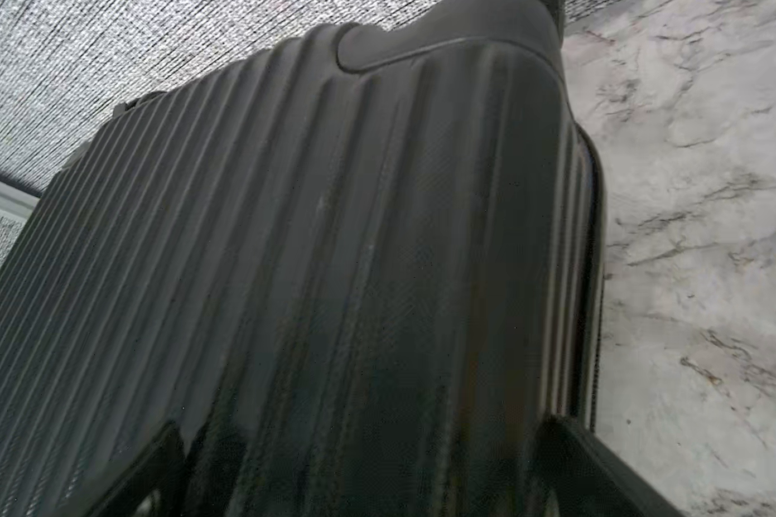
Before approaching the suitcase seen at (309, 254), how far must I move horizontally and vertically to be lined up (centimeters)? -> 1.7 cm to the left and 3.5 cm up.
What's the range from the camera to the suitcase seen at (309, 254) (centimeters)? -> 10.6 cm.
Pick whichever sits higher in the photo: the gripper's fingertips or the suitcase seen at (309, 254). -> The suitcase seen at (309, 254).
